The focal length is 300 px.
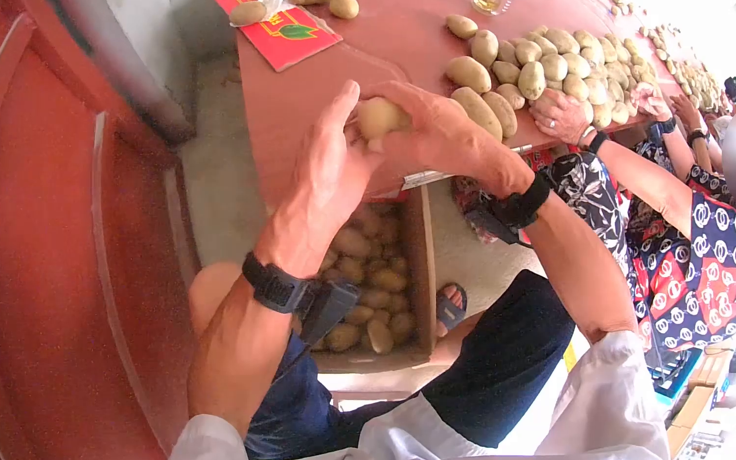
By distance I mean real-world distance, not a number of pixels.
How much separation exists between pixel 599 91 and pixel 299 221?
65.0cm

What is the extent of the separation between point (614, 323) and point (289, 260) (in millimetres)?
339

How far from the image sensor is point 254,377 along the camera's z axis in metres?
0.251

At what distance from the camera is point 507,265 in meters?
0.861

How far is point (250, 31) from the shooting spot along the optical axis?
451 mm

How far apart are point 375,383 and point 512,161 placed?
690 mm

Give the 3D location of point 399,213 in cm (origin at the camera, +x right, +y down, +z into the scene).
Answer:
(8.0, -4.1, 75.9)

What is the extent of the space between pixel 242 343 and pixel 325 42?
1.597 feet

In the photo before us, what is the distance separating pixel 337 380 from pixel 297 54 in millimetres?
759

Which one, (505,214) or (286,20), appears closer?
(505,214)

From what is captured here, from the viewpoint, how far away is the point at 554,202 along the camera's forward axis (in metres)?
0.245

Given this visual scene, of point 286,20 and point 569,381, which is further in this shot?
point 286,20

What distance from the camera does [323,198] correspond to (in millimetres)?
246

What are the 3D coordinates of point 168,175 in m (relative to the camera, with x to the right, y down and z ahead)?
(-0.542, -0.141, 0.674)

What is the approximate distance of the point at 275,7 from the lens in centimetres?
44.4

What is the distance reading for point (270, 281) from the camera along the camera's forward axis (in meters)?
0.244

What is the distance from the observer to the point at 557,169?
1.549 ft

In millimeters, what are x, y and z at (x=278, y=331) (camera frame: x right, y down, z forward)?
(-83, 95, 260)

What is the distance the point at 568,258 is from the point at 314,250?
24.5 centimetres

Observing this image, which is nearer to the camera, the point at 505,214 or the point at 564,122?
the point at 505,214

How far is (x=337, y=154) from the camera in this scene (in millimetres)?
248
